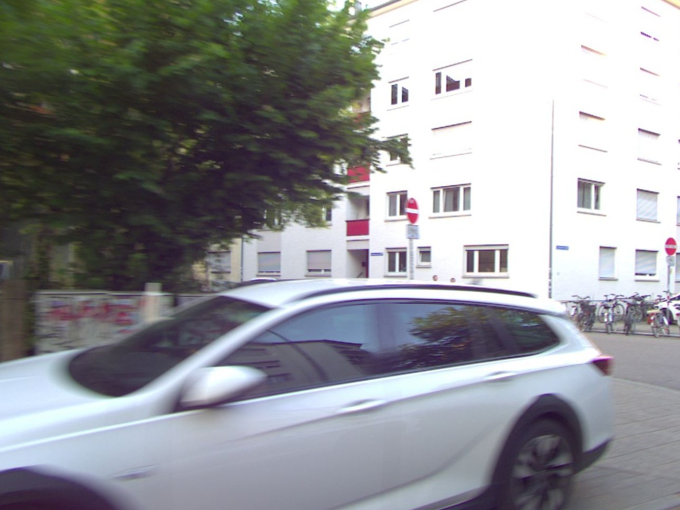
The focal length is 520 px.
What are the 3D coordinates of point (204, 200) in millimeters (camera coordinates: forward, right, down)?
(7417, -1911, -728)

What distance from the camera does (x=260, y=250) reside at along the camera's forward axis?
109 feet

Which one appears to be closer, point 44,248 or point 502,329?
point 502,329

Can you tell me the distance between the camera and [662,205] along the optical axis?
25760 millimetres

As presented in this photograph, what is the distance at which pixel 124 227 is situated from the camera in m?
7.04

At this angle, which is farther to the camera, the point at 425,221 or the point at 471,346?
the point at 425,221

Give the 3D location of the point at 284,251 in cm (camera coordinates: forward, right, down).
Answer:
(3165, -339, -19)

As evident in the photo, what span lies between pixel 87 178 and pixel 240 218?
2.22 m

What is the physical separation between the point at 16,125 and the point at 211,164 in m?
3.29

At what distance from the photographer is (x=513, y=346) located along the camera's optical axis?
10.7 ft

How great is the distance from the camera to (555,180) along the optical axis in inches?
854

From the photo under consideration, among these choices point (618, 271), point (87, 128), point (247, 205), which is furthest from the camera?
point (618, 271)

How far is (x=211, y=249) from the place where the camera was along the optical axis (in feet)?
26.6

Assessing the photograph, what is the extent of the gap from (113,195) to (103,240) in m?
0.70

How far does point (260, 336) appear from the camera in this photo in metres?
2.54

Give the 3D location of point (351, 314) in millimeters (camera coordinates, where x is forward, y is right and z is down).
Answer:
(2876, 63, 320)

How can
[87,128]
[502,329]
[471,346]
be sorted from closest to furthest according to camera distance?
[471,346] → [502,329] → [87,128]

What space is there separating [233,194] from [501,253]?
72.1ft

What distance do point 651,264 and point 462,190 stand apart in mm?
10134

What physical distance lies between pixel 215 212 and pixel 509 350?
5158mm

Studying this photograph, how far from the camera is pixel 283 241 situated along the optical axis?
31.7 metres

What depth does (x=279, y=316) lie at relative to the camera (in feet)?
8.35

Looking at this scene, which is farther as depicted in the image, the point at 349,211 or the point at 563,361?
the point at 349,211
